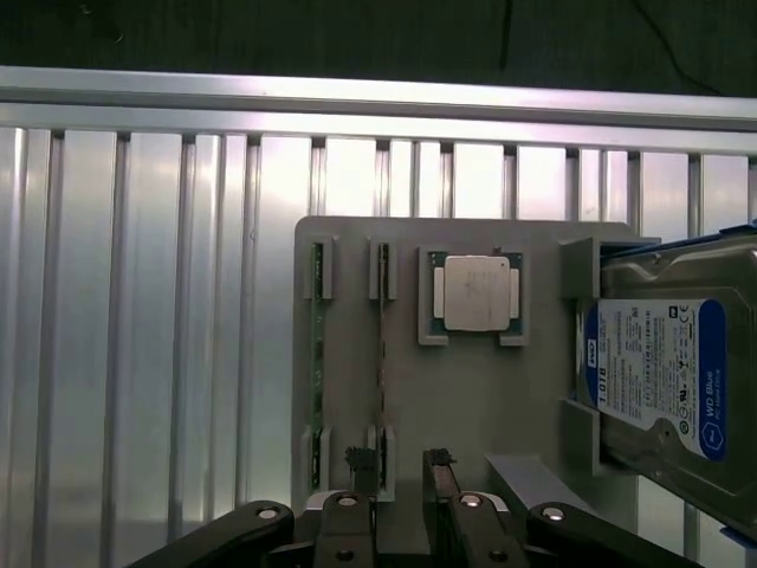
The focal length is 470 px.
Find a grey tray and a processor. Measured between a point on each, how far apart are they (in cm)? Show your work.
Grey tray: at (473, 392), depth ≈ 27.8 cm
Processor: at (476, 292), depth ≈ 26.6 cm
Gap in the image plane ≈ 5.9 cm
Depth gap = 27.8 − 26.6 = 1.2 cm
Straight-line distance = √(gap in the image plane² + depth gap²) = √(5.9² + 1.2²) = 6.0 cm
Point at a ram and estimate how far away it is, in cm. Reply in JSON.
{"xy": [381, 356], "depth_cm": 27.1}
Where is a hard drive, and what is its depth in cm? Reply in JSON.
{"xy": [662, 368], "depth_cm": 19.6}
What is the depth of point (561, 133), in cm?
29.3
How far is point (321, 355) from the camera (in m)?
0.265
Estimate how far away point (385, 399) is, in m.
0.275
